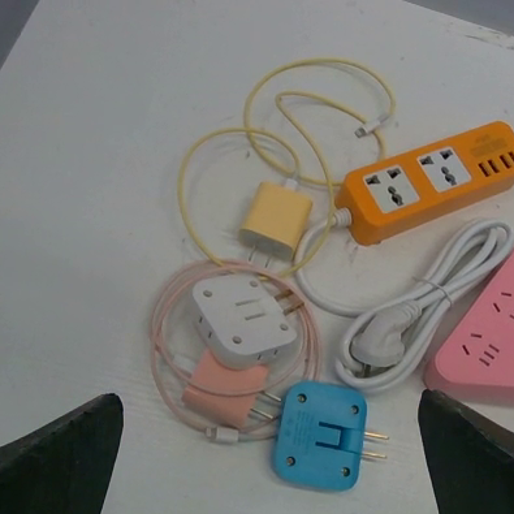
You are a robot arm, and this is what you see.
Once the image is turned upside down by a half-turn rotation, is the blue adapter near (322, 435) on the left or right of the orange power strip near (435, 180)?
Right

If the white adapter near (245, 316) started tipping sideways toward the orange power strip near (435, 180), which side of the white adapter near (245, 316), right or left as the camera sees it, would need a brace?
Right

Which of the yellow charger near (272, 225) or the salmon plug near (224, 388) survives longer if the picture is cropped upward from its bottom?
The yellow charger

